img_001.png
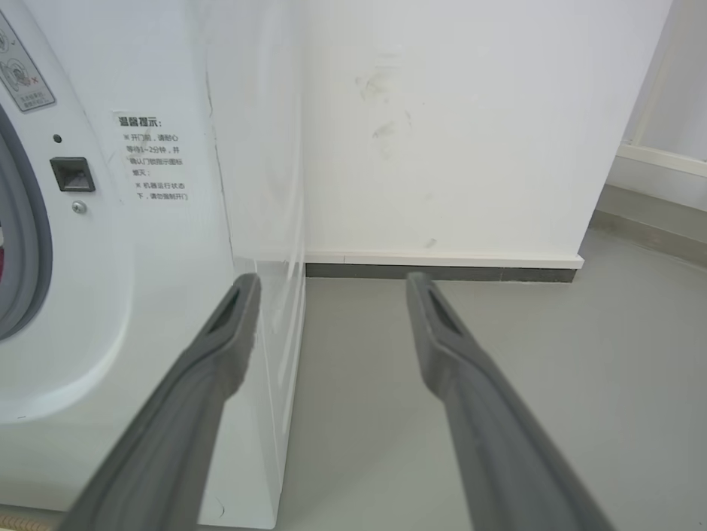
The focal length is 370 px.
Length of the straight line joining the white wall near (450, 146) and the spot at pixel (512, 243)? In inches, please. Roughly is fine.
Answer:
About 12 inches, straight-line.
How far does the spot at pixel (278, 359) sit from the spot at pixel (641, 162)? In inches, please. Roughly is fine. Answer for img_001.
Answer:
Just about 58 inches.
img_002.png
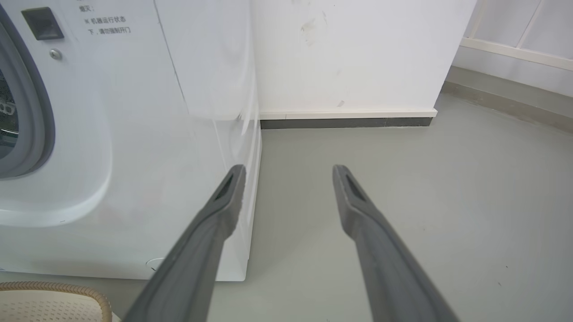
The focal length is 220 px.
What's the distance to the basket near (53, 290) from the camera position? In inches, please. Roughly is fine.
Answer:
Depth: 13 inches.
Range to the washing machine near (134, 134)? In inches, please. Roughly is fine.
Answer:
Maybe 8 inches.
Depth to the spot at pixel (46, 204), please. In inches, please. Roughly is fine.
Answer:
12 inches or so.
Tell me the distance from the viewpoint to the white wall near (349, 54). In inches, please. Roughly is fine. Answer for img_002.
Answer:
About 29 inches from the camera.
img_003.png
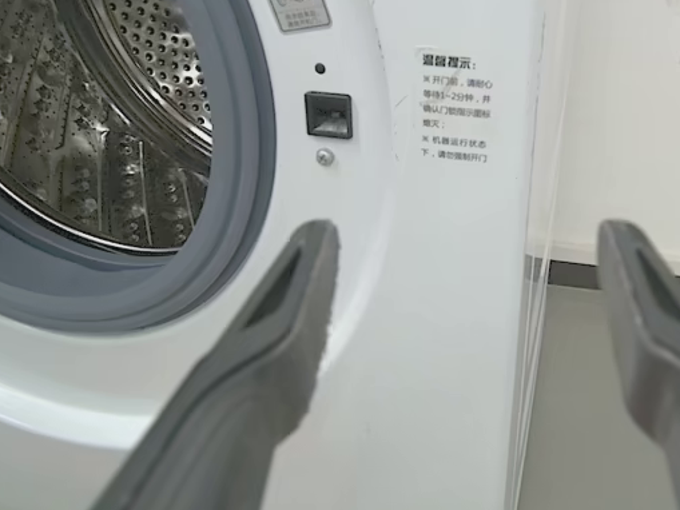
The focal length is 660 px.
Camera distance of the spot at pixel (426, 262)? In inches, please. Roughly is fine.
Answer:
About 13 inches.
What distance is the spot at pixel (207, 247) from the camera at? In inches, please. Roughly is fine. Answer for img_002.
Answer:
Close to 3 inches.
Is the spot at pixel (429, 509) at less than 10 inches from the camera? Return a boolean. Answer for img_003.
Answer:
false
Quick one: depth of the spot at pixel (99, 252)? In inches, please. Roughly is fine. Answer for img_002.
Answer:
Roughly 14 inches from the viewpoint.
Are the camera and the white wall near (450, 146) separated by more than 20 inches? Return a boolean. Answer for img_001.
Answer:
true
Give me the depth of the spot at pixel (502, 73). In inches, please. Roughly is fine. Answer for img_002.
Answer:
About 44 inches from the camera.
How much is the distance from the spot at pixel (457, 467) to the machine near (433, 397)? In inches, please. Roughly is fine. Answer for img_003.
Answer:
roughly 2 inches
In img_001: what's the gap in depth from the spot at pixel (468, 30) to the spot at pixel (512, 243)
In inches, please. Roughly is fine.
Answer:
Roughly 10 inches.
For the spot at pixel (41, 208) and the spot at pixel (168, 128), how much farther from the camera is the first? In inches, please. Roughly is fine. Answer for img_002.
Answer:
Just about 4 inches.
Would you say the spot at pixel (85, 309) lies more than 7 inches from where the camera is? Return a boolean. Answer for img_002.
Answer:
true
